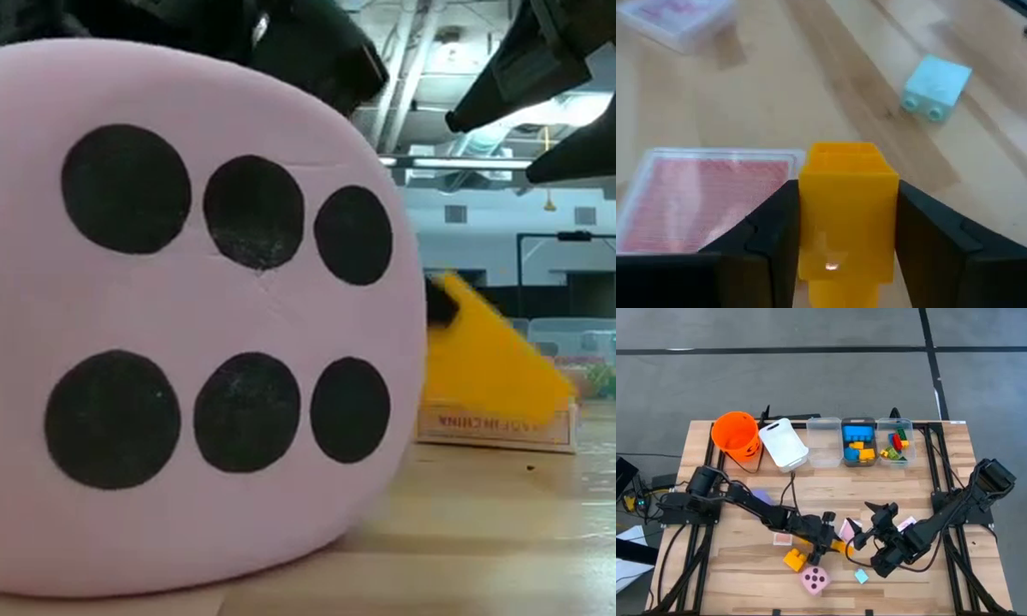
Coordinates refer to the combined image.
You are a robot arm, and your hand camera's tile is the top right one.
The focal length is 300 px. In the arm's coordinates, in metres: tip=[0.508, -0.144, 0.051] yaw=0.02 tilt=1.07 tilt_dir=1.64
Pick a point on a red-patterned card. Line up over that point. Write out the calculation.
Red-patterned card: at (701, 200)
Where the gripper would land: (848, 194)
Offset right in the picture ≈ -0.073 m
Offset up in the picture ≈ 0.019 m
Picture right, in the arm's axes = (cos(yaw), sin(yaw)) = (cos(0.02), sin(0.02)) = (1.000, 0.020)
Picture up, in the arm's axes = (-sin(yaw), cos(yaw)) = (-0.020, 1.000)
Move = offset right · picture right + offset up · picture up = -0.073 · (1.000, 0.020) + 0.019 · (-0.020, 1.000) = (-0.073, 0.018) m
Goal = tip + move = (0.508, -0.144) + (-0.073, 0.018) = (0.435, -0.126) m
Distance to move = √((-0.073)² + 0.018²) = 0.075 m
Lined up before the move (within 0.02 m)? 0.075 ≥ 0.02, so no
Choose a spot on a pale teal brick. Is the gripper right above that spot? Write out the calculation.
Pale teal brick: at (936, 87)
Where the gripper would land: (848, 194)
Offset right in the picture ≈ 0.060 m
Offset up in the picture ≈ 0.094 m
Picture right, in the arm's axes = (cos(yaw), sin(yaw)) = (cos(0.02), sin(0.02)) = (1.000, 0.020)
Picture up, in the arm's axes = (-sin(yaw), cos(yaw)) = (-0.020, 1.000)
Move = offset right · picture right + offset up · picture up = 0.060 · (1.000, 0.020) + 0.094 · (-0.020, 1.000) = (0.058, 0.095) m
Goal = tip + move = (0.508, -0.144) + (0.058, 0.095) = (0.566, -0.049) m
Distance to move = √(0.058² + 0.095²) = 0.111 m
Lined up (within 0.02 m)? 0.111 ≥ 0.02, so no
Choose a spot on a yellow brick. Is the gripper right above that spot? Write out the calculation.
Yellow brick: at (844, 216)
Where the gripper would land: (848, 194)
Offset right in the picture ≈ -0.001 m
Offset up in the picture ≈ -0.014 m
Picture right, in the arm's axes = (cos(yaw), sin(yaw)) = (cos(0.02), sin(0.02)) = (1.000, 0.020)
Picture up, in the arm's axes = (-sin(yaw), cos(yaw)) = (-0.020, 1.000)
Move = offset right · picture right + offset up · picture up = -0.001 · (1.000, 0.020) + (-0.014) · (-0.020, 1.000) = (-0.001, -0.014) m
Goal = tip + move = (0.508, -0.144) + (-0.001, -0.014) = (0.507, -0.158) m
Distance to move = √((-0.001)² + (-0.014)²) = 0.014 m
Lined up (within 0.02 m)? 0.014 < 0.02, so yes
